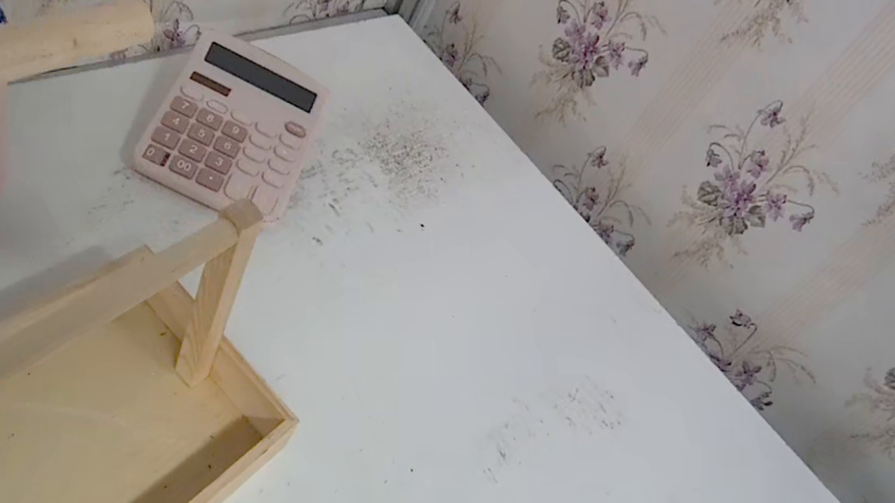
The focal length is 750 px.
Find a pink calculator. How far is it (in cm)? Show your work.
Position in the image: (229, 132)
Opposite edges: (168, 95), (305, 163)
Apparent size = √((305 − 168)² + (163 − 95)²) = 153 px
Real size ≈ 11.9 cm
Distance = focal length × real size ÷ apparent size = 750 × 11.9 ÷ 153 = 58.3 cm
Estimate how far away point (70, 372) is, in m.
0.452
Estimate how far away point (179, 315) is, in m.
0.485
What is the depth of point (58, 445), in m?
0.425
